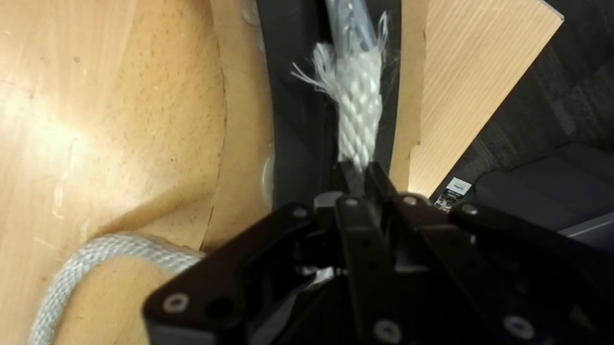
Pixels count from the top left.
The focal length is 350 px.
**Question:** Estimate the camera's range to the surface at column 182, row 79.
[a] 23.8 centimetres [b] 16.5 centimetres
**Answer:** a

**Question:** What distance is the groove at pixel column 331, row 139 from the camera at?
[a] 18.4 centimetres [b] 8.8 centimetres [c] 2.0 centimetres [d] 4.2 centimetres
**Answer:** a

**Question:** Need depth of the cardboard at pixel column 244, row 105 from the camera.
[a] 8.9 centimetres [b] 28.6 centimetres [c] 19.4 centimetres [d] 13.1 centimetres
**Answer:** c

